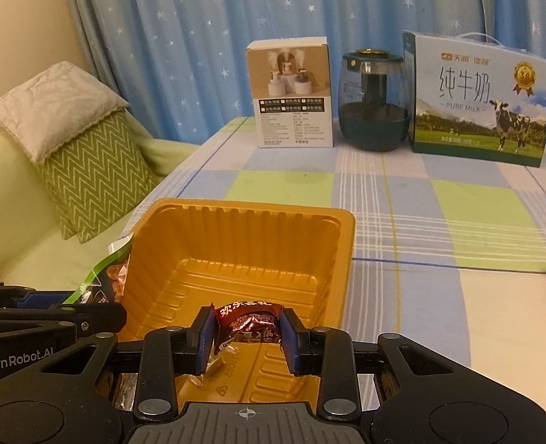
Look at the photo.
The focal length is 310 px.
the depth at pixel (397, 311)? Round it. Don't use digits.
Twenty-seven centimetres

Distance of the checked tablecloth at (438, 222) from the lens? Round it. Don't use digits.
Thirty-five centimetres

Let me know the depth of the dark red candy at (250, 320). Round it. Don't use digits.
Fourteen centimetres

Give me the depth of pixel (314, 39). Round it. Don't use digits.
Forty-seven centimetres

Who is nearer to the camera, the orange tray at (248, 218) or pixel (343, 163)?
The orange tray at (248, 218)

Work out how far the orange tray at (248, 218) is from pixel (384, 319). Round it. Don't use digits.
Sixteen centimetres

Camera distance of pixel (402, 234)? Round it. Don't use digits.
Thirty-four centimetres

